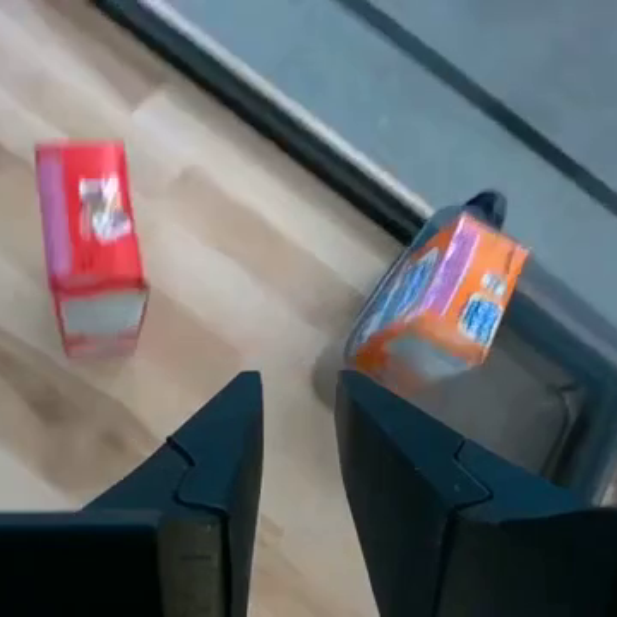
- Teleop here, how wide is the red carton at (91, 242) so I can set the jaws?
- 37 mm
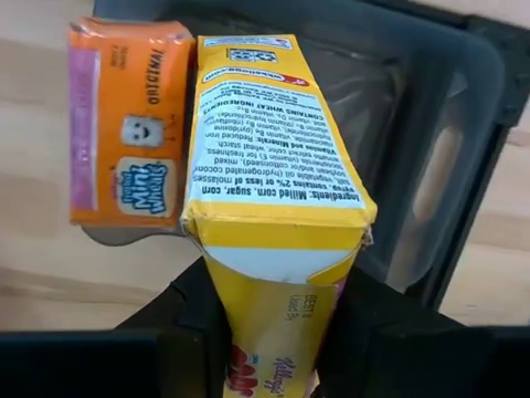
- Teleop here, how wide is the orange carton at (127, 55) so I can set the jaws?
- 37 mm
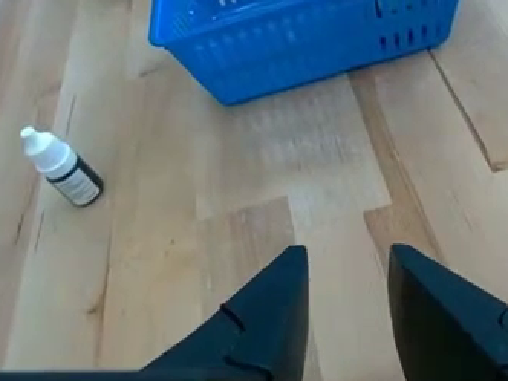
- Teleop here, how wide is the white-capped bottle at (66, 172) so I can set the jaws?
- 18 mm
